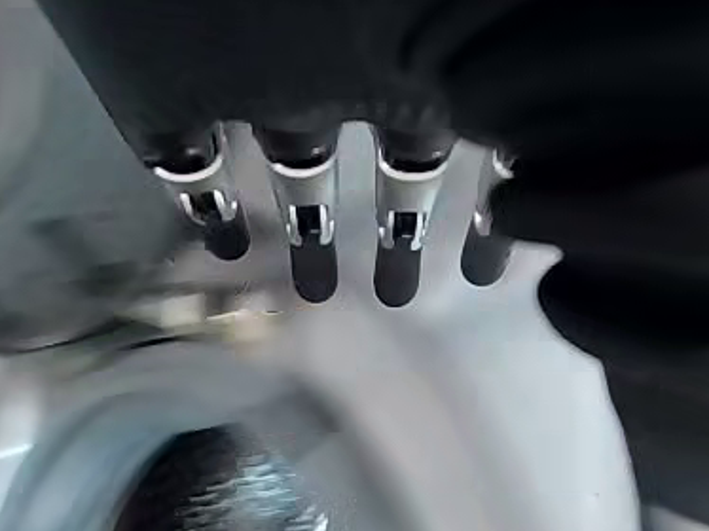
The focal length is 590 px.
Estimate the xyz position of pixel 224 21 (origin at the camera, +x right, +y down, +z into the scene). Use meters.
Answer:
(-0.016, -0.030, 0.084)

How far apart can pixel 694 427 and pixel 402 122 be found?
6.1 cm

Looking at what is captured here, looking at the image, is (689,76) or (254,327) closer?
(689,76)

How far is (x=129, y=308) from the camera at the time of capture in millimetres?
302

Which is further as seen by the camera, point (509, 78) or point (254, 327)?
point (254, 327)

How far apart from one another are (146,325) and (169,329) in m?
0.02

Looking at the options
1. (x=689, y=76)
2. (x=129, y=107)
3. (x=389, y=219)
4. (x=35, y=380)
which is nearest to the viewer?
(x=689, y=76)

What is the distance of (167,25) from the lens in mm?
86

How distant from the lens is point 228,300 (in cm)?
27.9

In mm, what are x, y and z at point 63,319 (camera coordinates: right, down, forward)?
(-149, 29, 309)

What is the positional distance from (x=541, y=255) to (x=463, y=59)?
14.8 cm

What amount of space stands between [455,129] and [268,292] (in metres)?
0.19

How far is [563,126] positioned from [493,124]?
0.44 inches

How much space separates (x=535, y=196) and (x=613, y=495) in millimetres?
142

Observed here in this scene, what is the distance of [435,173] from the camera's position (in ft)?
0.49

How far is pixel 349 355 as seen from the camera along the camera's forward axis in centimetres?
24.1

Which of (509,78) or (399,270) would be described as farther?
(399,270)

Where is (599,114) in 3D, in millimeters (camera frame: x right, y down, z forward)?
(24, -15, 62)

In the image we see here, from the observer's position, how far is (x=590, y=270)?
0.07 meters

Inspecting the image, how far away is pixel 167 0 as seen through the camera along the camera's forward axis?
0.08 m

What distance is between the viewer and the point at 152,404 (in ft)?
1.01

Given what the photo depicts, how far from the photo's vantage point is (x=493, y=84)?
71 mm

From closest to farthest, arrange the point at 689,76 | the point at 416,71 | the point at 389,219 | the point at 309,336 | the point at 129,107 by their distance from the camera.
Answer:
the point at 689,76 → the point at 416,71 → the point at 129,107 → the point at 389,219 → the point at 309,336
